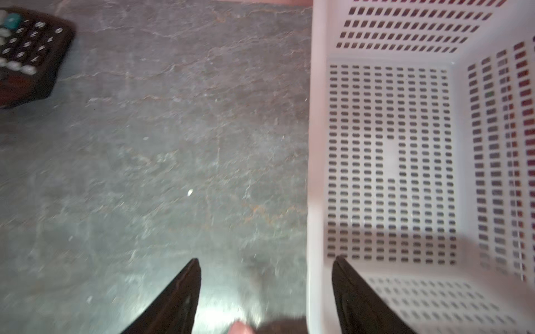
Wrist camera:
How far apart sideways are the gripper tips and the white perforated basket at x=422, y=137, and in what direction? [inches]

Right 8.8 in.

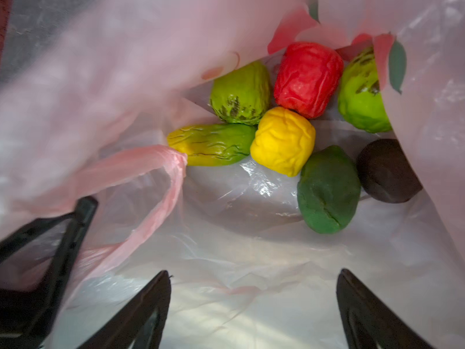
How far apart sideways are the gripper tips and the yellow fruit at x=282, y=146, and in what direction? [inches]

Right 1.3 in.

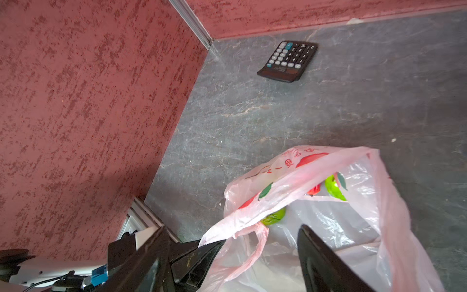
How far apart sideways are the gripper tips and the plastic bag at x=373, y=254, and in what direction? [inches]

Right 10.0 in.

